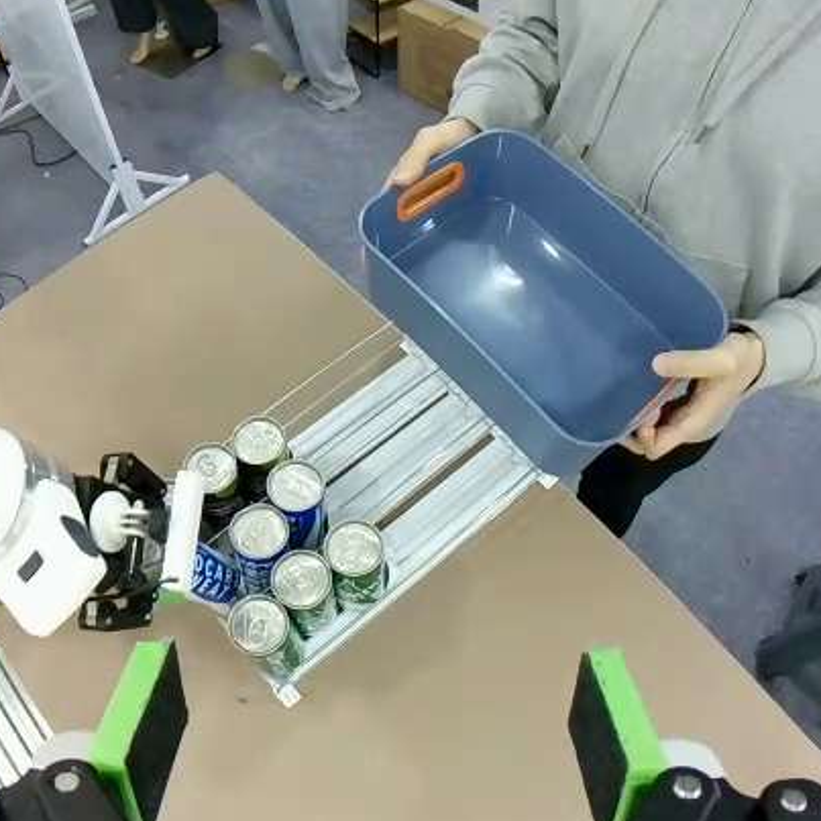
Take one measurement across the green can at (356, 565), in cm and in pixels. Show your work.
Actual size: about 4.5 cm
Endpoints: (333, 572), (384, 558)
Size in the image = sqrt((384 - 333)^2 + (572 - 558)^2) = 53 px
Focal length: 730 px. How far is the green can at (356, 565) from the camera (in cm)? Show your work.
Distance from the camera = focal length * actual size / size in the image = 730 * 4.5 / 53 = 62.0 cm
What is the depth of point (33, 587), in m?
0.405
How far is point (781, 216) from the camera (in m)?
0.524
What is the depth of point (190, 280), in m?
0.929
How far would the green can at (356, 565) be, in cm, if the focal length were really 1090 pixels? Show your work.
Distance from the camera = focal length * actual size / size in the image = 1090 * 4.5 / 53 = 92.5 cm
